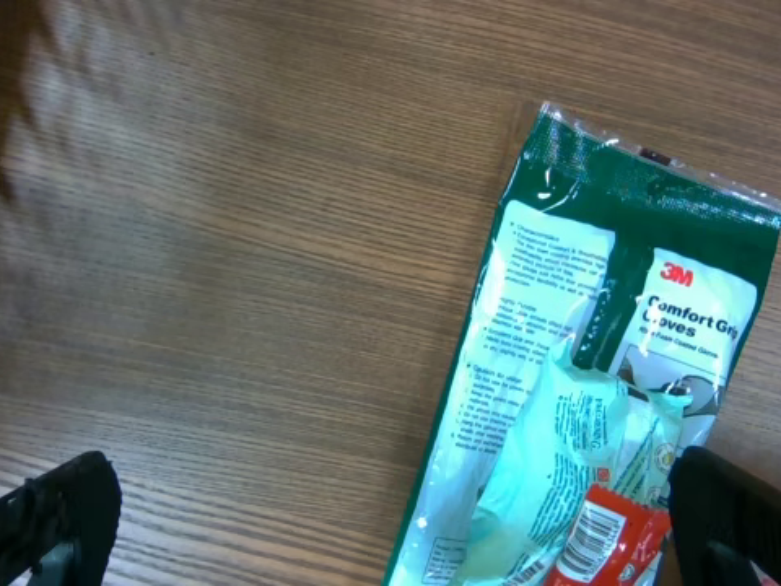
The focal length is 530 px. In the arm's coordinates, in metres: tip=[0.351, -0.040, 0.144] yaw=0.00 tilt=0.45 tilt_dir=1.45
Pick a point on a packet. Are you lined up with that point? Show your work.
Packet: pixel (606, 209)
Spot straight below the gripper: (374, 364)
Gap right in the image ≈ 0.106 m
Gap up in the image ≈ 0.073 m
Image right, in the arm's axes = (cos(yaw), sin(yaw)) = (cos(0.00), sin(0.00)) = (1.000, 0.000)
Image up, in the arm's axes = (-sin(yaw), cos(yaw)) = (0.000, 1.000)
Move = gap right * image right + gap up * image up = 0.106 * (1.000, 0.000) + 0.073 * (0.000, 1.000) = (0.106, 0.073) m
Goal = tip + move = (0.351, -0.040) + (0.106, 0.073) = (0.457, 0.033) m
Distance to move = sqrt(0.106^2 + 0.073^2) = 0.129 m
Lined up (within 0.02 m)? 0.129 >= 0.02, so no
